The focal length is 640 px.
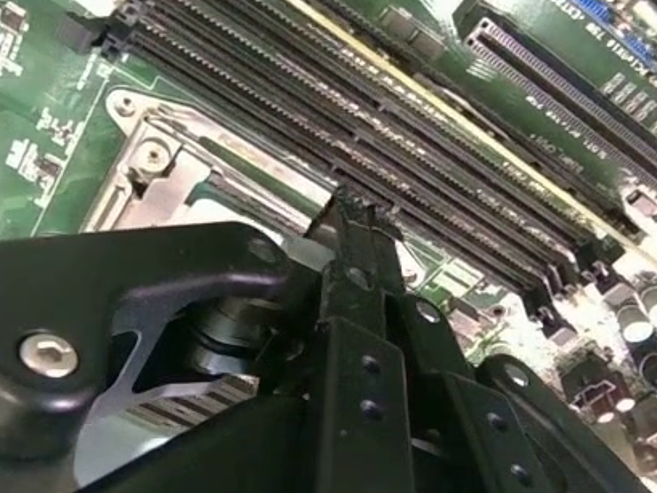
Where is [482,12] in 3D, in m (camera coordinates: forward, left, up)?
(0.143, -0.034, 0.052)

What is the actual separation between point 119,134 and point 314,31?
0.196 ft

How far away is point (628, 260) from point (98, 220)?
0.149 meters

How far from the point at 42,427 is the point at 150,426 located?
0.569 ft

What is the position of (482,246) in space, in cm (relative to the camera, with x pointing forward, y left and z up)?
(18.4, -4.4, 0.0)

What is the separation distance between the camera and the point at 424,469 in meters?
0.087

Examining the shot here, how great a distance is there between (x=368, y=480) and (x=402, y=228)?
119 millimetres

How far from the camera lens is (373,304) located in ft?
0.378

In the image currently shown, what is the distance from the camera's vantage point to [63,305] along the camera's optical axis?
7.6cm

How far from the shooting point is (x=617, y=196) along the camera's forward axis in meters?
0.176

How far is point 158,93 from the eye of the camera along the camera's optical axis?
163mm

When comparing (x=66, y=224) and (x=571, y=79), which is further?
(x=66, y=224)

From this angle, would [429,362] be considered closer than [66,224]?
Yes

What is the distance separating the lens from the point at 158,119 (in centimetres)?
16.5

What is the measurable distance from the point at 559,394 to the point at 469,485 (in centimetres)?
15.2

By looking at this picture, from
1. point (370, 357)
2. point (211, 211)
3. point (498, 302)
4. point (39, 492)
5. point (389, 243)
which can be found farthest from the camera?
point (498, 302)

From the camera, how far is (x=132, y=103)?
166mm

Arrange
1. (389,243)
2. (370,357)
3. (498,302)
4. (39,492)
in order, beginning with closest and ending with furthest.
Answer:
(39,492), (370,357), (389,243), (498,302)

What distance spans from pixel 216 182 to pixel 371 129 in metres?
0.044

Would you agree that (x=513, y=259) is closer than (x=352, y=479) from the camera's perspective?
No

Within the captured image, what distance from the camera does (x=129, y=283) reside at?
8.6 centimetres

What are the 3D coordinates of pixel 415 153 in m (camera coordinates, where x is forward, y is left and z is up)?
(0.169, -0.023, 0.024)

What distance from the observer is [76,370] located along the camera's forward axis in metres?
0.069
